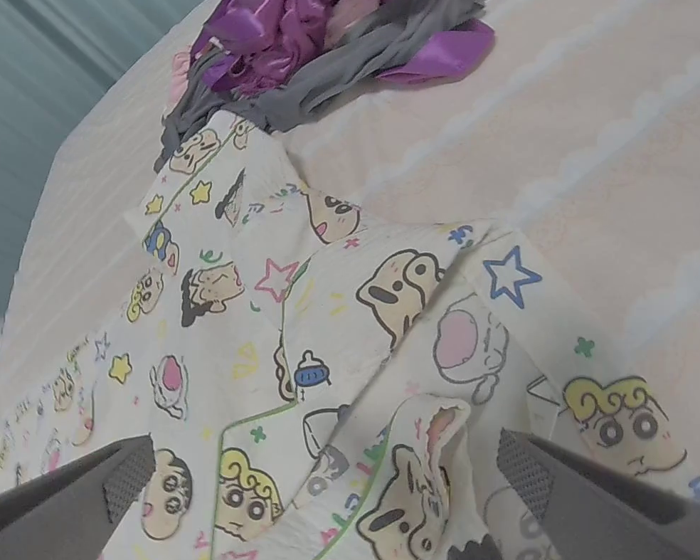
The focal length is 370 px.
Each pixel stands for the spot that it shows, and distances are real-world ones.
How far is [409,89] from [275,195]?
0.424ft

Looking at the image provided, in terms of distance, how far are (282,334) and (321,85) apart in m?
0.19

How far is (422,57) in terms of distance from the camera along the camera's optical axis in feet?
0.72

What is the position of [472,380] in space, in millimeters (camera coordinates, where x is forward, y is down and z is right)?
(146, 41, 50)

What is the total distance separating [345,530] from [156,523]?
0.13m

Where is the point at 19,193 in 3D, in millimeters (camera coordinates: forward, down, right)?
(1314, -396, -1559)

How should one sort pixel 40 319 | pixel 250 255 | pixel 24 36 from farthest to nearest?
1. pixel 24 36
2. pixel 40 319
3. pixel 250 255

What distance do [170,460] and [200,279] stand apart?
123 millimetres

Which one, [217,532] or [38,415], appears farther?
[38,415]

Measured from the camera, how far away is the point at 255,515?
0.520ft

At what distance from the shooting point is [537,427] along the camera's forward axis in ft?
0.40

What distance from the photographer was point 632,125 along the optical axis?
16.0 centimetres

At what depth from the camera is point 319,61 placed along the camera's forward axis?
0.824 ft

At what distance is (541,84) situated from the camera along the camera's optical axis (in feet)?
0.65

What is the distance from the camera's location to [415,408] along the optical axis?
0.489 feet

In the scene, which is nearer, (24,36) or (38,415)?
(38,415)

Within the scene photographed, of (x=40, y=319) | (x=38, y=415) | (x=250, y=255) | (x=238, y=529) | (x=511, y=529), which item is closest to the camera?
(x=511, y=529)

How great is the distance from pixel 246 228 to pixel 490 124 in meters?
0.16

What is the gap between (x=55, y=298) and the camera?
426 millimetres

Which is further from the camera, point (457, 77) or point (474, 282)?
point (457, 77)

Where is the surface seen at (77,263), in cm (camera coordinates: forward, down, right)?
(43.1, -1.9, -37.7)

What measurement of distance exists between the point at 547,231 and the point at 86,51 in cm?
163.9

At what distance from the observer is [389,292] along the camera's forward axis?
0.528 ft
